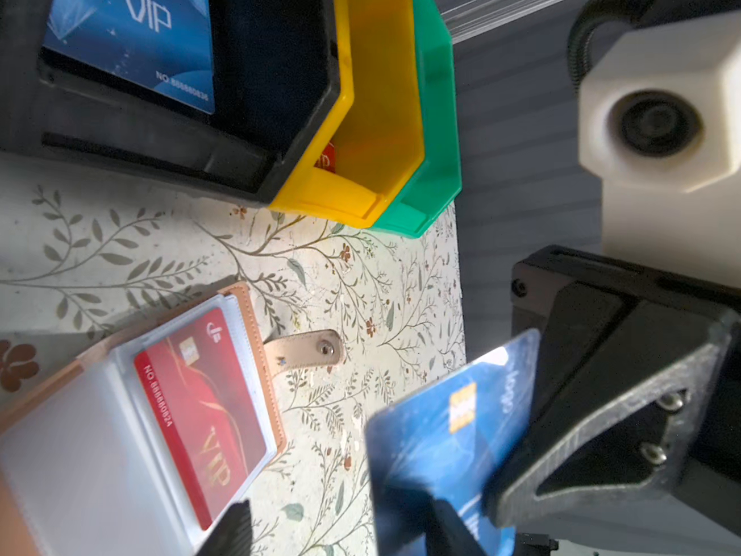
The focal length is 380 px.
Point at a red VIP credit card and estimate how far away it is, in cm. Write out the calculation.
Position in the image: (190, 368)
Edges: (176, 332), (238, 489)
Size in pixels = sqrt((238 - 176)^2 + (489 - 332)^2) = 169 px
Actual size ≈ 8.4 cm
Depth = focal length * actual size / size in pixels = 380 * 8.4 / 169 = 18.9 cm
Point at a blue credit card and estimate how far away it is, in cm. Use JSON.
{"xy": [129, 20], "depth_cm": 14.8}
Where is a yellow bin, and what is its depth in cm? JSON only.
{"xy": [379, 136], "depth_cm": 27.1}
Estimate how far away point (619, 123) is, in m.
0.095
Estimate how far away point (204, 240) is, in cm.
20.2
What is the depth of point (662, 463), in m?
0.118
